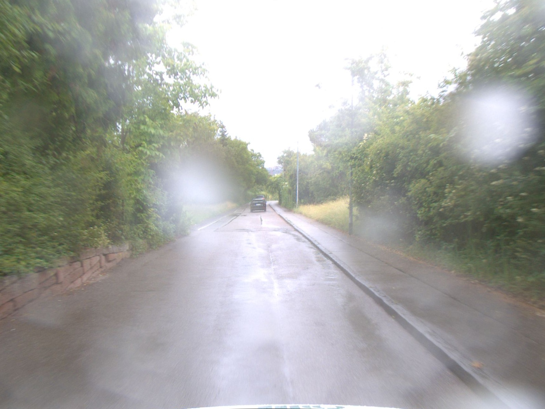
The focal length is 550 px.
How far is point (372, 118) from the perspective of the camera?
15649mm

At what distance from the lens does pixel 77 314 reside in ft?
24.7

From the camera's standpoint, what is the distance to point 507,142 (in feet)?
23.5

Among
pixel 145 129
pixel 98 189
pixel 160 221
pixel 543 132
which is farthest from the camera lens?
pixel 160 221

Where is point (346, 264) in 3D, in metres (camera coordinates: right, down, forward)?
(1.63, 1.26, 12.13)

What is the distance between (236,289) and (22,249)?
3.79 m

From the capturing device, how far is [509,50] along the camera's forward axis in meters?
7.65

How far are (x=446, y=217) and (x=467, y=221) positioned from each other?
2.34 feet

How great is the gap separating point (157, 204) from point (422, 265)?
8.13m

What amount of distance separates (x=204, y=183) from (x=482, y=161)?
6292cm

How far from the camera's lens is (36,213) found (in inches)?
293

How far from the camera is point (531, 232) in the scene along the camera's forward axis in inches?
317

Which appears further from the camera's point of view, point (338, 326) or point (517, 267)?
point (517, 267)

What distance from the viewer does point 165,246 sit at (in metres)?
16.7

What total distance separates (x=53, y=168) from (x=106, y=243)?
3.18 meters

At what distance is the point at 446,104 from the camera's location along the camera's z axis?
10.8 meters

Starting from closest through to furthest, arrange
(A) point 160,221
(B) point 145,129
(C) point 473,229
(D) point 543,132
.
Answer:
(D) point 543,132, (C) point 473,229, (B) point 145,129, (A) point 160,221

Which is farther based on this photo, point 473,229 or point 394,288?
point 473,229

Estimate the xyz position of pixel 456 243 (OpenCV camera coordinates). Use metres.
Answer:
(3.68, 0.75, 11.00)

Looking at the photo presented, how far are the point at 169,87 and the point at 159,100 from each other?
1.22 m

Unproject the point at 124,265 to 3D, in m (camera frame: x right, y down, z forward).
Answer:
(-3.32, 1.30, 12.35)

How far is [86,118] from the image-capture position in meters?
8.57

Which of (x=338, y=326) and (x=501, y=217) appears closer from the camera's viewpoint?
(x=338, y=326)
